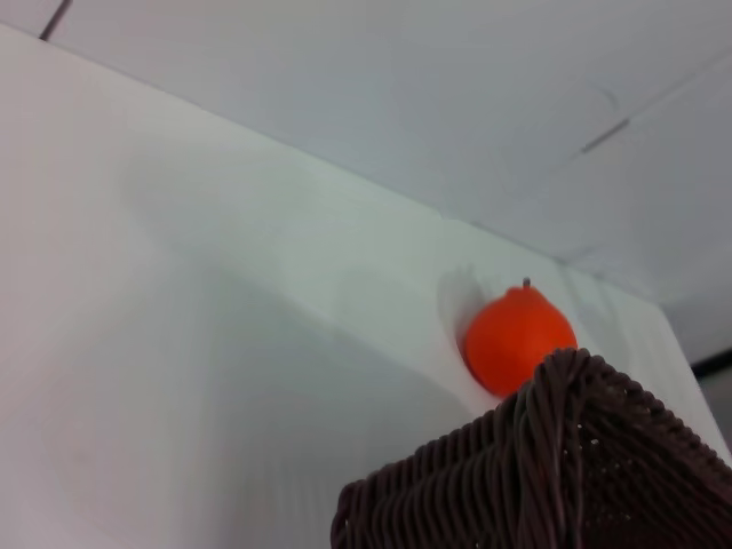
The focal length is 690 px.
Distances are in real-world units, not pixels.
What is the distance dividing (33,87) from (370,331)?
0.229 meters

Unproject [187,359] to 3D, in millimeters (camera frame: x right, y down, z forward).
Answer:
(-81, 39, 332)

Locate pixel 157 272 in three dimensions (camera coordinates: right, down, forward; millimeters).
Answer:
(-100, -2, 349)

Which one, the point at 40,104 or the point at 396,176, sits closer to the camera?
the point at 40,104

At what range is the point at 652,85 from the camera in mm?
479

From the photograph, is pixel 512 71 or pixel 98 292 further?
pixel 512 71

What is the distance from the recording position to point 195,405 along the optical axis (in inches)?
12.69

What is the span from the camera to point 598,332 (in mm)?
643

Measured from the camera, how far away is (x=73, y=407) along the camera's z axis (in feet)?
0.938

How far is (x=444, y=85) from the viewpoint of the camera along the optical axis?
0.456m

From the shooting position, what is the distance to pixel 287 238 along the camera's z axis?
0.428 m

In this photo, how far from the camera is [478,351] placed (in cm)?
46.1

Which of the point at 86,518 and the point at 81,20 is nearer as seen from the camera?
the point at 86,518

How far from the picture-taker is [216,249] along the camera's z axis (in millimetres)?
383

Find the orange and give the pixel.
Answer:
(517,339)

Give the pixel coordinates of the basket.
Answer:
[549,482]

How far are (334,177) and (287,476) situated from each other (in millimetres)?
233

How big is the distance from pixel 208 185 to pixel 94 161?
2.63 inches

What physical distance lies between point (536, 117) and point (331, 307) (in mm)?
208
